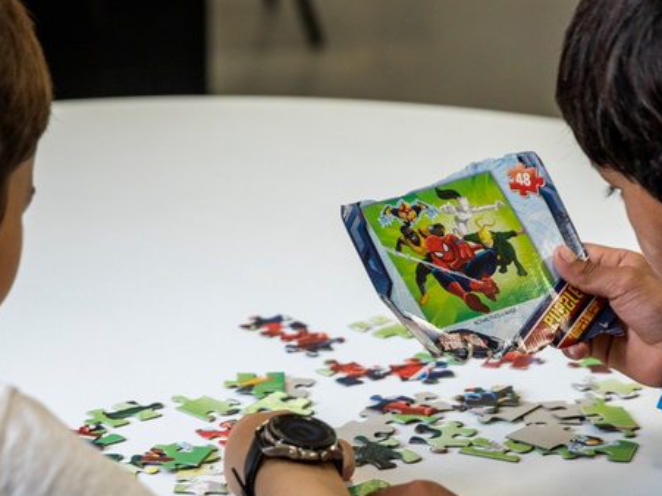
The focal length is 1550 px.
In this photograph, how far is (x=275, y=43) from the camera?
581 centimetres

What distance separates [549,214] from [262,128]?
842 millimetres

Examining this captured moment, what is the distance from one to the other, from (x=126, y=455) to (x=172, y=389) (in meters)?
0.12

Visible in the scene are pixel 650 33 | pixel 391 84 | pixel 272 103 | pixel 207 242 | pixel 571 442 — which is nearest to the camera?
pixel 650 33

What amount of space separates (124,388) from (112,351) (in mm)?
79

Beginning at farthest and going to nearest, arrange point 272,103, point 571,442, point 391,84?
point 391,84
point 272,103
point 571,442

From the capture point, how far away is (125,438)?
112 cm

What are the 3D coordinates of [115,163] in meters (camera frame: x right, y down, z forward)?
(-0.25, -0.10, 1.84)

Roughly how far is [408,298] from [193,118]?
0.93m

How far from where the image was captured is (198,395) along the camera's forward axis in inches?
47.1

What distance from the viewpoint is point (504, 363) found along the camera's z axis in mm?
1270

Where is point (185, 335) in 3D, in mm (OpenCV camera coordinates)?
(-123, 74, 1318)

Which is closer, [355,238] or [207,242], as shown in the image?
[355,238]

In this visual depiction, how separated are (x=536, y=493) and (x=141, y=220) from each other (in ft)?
2.30

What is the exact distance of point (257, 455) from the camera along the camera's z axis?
3.28 feet

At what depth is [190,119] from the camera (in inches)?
80.1

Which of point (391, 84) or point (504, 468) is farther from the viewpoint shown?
point (391, 84)

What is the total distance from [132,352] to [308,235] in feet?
1.15

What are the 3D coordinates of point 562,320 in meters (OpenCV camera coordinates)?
(0.18, 0.06, 1.20)

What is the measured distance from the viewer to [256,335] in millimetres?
1320

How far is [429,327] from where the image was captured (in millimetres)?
1157

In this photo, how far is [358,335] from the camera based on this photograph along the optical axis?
1322mm

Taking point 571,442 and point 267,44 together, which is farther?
point 267,44
